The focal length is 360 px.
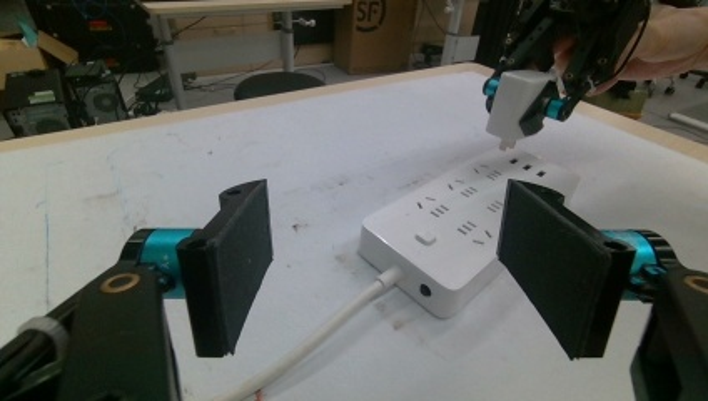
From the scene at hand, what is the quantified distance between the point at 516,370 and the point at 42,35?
2.805m

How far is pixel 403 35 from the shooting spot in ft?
8.934

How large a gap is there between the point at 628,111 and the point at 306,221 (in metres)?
2.317

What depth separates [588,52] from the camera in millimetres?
270

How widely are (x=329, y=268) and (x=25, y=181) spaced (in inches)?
11.79

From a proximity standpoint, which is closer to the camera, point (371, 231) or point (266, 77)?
point (371, 231)

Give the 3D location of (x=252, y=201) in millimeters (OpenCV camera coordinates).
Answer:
(-26, 0, 93)

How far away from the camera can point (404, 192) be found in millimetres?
352

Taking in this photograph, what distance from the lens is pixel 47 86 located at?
130.7 cm

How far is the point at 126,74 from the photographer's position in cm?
240.4

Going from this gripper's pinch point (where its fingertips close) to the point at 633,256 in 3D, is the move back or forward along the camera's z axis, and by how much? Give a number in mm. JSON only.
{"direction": "back", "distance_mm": 44}

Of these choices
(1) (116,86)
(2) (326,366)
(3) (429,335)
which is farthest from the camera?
(1) (116,86)

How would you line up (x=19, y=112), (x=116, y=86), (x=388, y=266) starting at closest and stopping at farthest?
(x=388, y=266) → (x=19, y=112) → (x=116, y=86)

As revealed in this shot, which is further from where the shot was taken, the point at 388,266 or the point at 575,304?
the point at 388,266

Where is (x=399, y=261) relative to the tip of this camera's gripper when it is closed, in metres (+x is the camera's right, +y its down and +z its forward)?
(0.021, 0.040, 0.135)

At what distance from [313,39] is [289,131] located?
2496mm

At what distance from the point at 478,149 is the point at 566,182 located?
12.4 centimetres

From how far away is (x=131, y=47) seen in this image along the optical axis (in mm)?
2333

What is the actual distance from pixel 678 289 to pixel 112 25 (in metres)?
2.888

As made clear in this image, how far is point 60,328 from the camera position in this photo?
0.062 m

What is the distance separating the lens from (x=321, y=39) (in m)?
2.697

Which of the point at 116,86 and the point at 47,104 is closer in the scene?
the point at 47,104

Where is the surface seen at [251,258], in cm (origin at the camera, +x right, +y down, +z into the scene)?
(-2.6, 1.4, 9.1)

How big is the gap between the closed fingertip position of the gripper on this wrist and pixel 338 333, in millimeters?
143

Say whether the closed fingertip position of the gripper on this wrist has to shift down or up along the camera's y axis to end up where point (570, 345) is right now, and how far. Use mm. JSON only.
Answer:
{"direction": "down", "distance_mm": 29}

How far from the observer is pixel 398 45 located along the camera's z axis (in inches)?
108.25

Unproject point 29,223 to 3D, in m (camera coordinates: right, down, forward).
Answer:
(-0.260, 0.018, 0.288)
